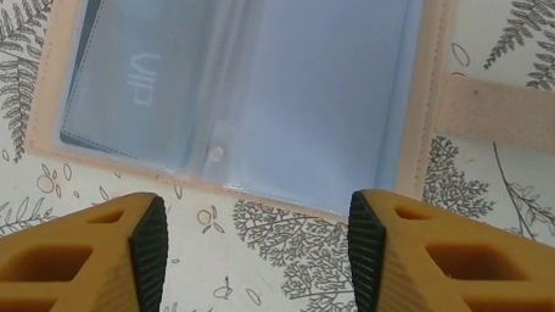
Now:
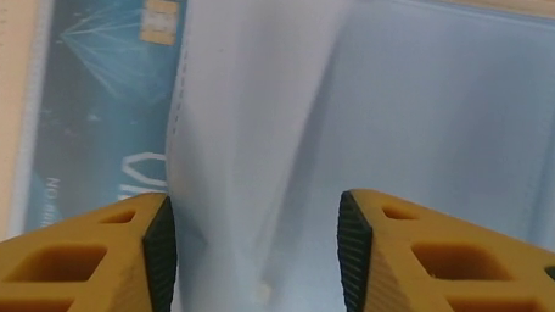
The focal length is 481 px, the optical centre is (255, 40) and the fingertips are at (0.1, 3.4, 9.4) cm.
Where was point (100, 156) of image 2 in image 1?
[117, 55]
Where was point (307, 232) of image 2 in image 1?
[245, 116]
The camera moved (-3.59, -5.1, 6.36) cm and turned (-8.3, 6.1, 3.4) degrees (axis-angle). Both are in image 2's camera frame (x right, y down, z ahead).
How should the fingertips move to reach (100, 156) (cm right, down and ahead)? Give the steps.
In image 1: (117, 55)
Lens distortion: small
Corrected for the turn = (117, 55) rotated by (8.3, -6.1, -3.4) degrees = (58, -6)
Disparity in y = -6 − 156 = -162 px
Pixels from centre = -6 − 40 = -46 px
Depth = (focal length × move down − pixels from centre × move ahead) / disparity = (481 × (-5.1) − (-46) × 6.36) / (-162) = (-2453.1 − (-292.56)) / (-162) = -2160.54 / (-162) = 13.3 cm
Right of the camera = (x − centre x) × depth / focal length = (100 − 255) × 13.3 / 481 = -4.3 cm
Down from the camera = (y − centre y) × depth / focal length = (156 − 40) × 13.3 / 481 = 3.2 cm
Offset = (right, down, depth) − fingertips = (-4.3, 3.2, 13.3) − (0.1, 3.4, 9.4) = (-4.4, -0.2, 3.9) cm
Between the fingers? no
